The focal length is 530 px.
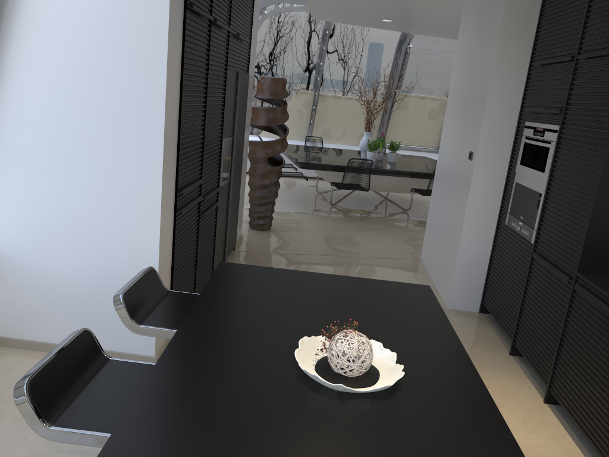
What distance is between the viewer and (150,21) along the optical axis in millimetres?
2712

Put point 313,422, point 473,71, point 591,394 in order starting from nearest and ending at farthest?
point 313,422
point 591,394
point 473,71

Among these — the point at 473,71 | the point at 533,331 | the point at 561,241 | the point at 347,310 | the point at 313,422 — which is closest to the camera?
the point at 313,422

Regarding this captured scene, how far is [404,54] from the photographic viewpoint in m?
10.3

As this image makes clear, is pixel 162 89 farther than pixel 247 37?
No

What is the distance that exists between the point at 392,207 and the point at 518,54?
4908 mm

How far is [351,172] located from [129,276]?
4984mm

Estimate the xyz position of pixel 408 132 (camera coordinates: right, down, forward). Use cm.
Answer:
(225, -208, 1143)

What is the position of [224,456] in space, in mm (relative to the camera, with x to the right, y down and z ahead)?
(-182, 519, 1199)

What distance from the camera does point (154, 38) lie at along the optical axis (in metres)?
2.73

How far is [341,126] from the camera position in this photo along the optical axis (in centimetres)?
1113

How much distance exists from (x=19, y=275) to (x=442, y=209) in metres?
3.77

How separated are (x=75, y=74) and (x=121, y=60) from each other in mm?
263

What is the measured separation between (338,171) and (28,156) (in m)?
5.09

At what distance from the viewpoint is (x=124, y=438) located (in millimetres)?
1223

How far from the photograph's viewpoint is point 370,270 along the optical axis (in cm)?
543

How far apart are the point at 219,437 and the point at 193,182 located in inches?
99.3

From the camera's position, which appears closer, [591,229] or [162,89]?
[162,89]

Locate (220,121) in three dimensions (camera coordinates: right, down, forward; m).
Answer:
(-0.67, -0.85, 4.22)

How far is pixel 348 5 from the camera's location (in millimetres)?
7134

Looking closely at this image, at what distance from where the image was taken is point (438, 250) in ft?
17.1

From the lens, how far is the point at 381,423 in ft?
4.56

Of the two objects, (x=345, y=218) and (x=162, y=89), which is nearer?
(x=162, y=89)
